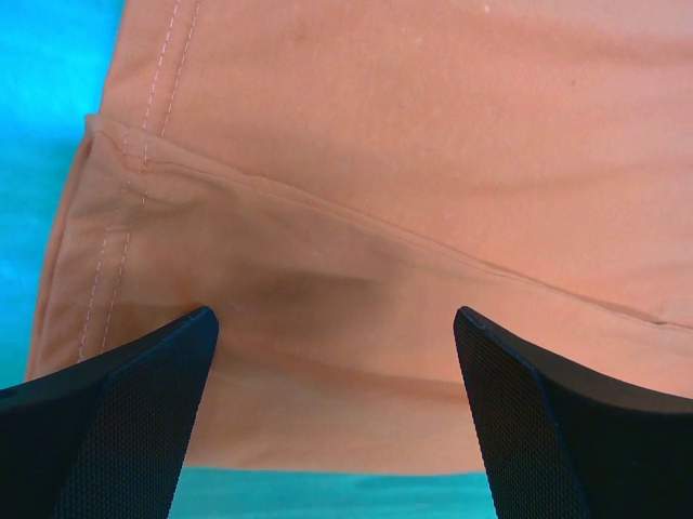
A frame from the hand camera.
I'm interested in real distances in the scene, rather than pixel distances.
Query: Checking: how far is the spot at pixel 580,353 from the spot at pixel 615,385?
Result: 5.5 in
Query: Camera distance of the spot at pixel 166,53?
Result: 5.0 in
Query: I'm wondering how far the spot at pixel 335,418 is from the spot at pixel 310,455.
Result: 0.7 in
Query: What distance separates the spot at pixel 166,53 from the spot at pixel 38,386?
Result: 3.9 in
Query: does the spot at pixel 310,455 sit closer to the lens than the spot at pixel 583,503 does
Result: No
